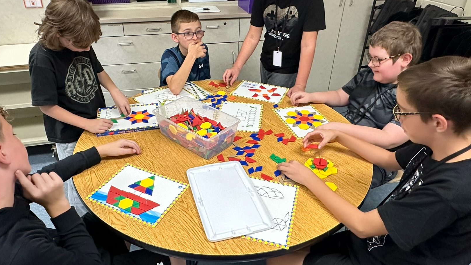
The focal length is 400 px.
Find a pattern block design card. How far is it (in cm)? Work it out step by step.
Position in the image: (139, 194)
Opposite edges: (92, 192), (181, 194)
Size in pixels = √((181 - 92)² + (194 - 192)²) = 89 px
Physical size ≈ 25.6 cm
Distance from the camera = focal length · physical size / size in pixels = 400 · 25.6 / 89 = 115.1 cm
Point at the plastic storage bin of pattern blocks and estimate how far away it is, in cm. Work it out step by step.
Position in the image: (191, 136)
Opposite edges: (153, 111), (233, 140)
Size in pixels = √((233 - 153)² + (140 - 111)²) = 85 px
Physical size ≈ 29.2 cm
Distance from the camera = focal length · physical size / size in pixels = 400 · 29.2 / 85 = 137.4 cm
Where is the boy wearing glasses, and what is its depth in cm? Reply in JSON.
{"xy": [413, 207], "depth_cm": 94.5}
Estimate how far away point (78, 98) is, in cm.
163.4
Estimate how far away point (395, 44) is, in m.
1.467
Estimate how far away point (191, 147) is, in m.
1.332
